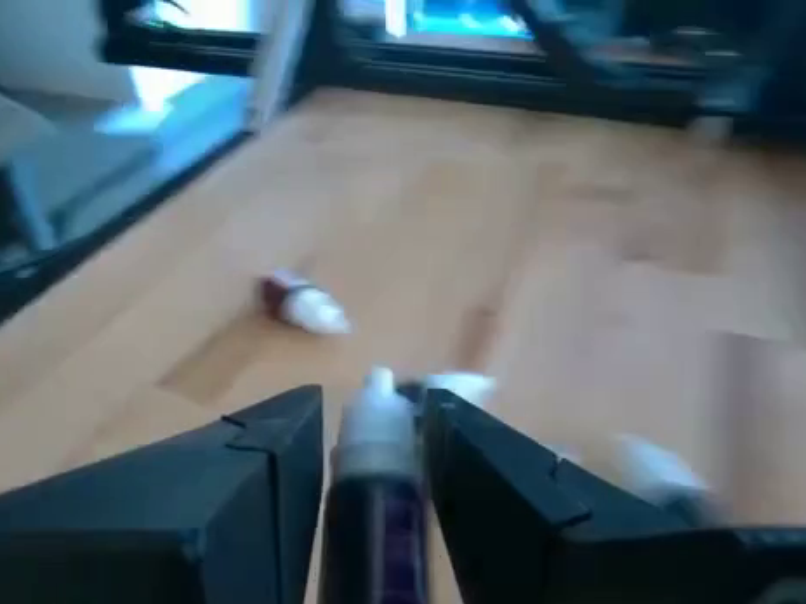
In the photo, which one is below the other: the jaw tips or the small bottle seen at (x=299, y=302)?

the jaw tips

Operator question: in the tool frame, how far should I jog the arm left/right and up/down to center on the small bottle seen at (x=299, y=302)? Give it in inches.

0.9 inches left and 1.2 inches down

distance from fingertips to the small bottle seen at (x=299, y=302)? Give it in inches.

6.1 inches

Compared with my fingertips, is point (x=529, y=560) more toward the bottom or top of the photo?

bottom

